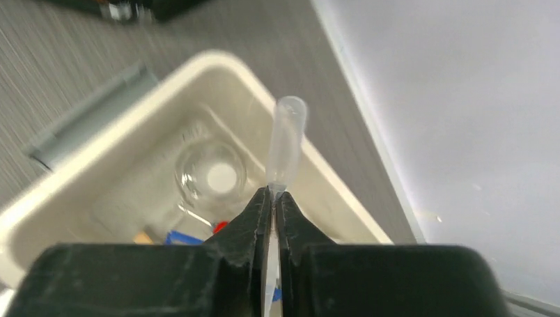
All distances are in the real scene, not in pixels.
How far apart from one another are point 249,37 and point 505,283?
1.714 feet

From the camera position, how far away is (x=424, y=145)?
0.449 meters

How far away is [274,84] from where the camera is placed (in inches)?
16.45

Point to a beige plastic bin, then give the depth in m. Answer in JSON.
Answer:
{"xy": [212, 62], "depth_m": 0.233}

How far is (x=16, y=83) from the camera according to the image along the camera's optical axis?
11.61 inches

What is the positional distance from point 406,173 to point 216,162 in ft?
1.155

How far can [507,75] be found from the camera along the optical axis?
0.318m

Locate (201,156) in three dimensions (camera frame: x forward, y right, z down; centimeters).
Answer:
(37.0, -9.6, -0.2)

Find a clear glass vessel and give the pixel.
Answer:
(210, 177)

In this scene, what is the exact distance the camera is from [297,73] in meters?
0.433

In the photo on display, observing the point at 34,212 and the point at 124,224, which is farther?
the point at 124,224

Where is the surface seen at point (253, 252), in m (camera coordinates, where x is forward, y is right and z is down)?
(0.077, -0.007, 0.024)

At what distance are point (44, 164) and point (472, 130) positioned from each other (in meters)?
0.442

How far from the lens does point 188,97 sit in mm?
271

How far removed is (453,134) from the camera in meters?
0.403

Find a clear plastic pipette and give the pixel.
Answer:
[287, 140]

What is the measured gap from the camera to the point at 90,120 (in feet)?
0.694

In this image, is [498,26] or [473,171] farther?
[473,171]

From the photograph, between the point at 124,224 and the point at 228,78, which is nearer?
the point at 228,78

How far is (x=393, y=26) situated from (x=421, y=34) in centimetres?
4.1
